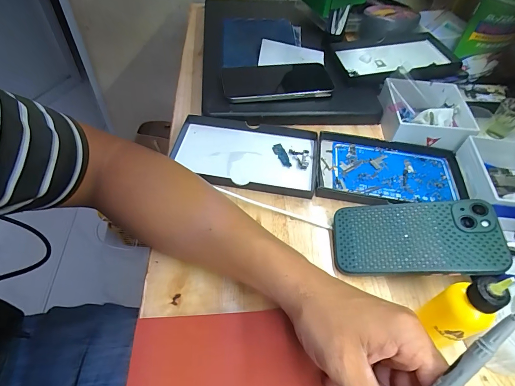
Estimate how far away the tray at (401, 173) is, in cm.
39.6
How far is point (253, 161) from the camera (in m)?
0.403
